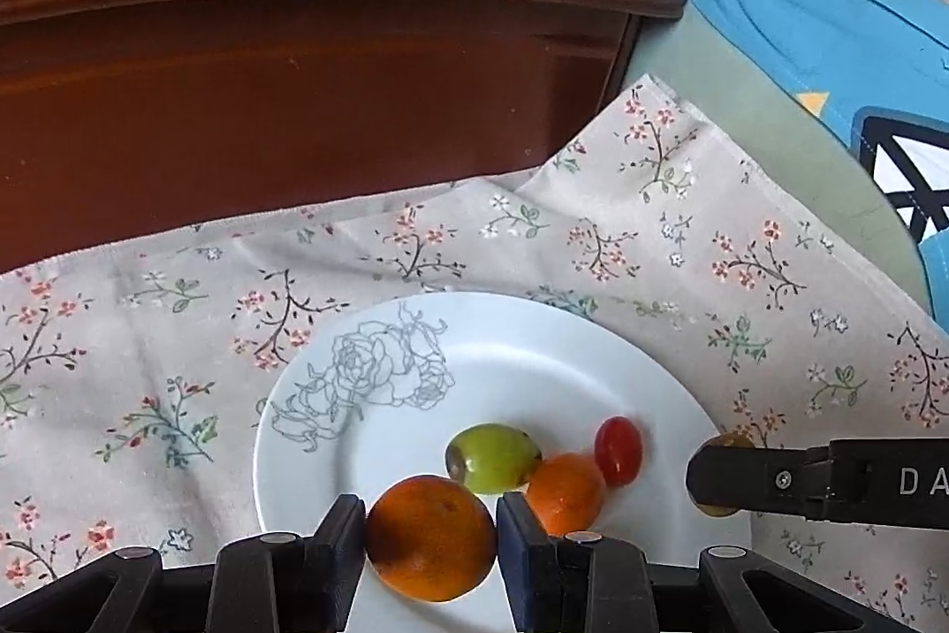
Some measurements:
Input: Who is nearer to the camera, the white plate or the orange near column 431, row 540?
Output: orange
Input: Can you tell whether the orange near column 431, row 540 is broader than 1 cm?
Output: yes
